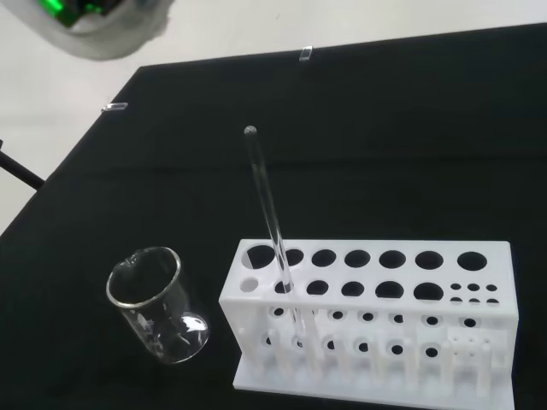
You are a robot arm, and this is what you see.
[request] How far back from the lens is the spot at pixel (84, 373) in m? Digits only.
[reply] 0.515
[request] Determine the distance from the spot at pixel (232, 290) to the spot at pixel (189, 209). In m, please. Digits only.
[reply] 0.255
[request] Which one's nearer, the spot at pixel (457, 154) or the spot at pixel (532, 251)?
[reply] spot at pixel (532, 251)
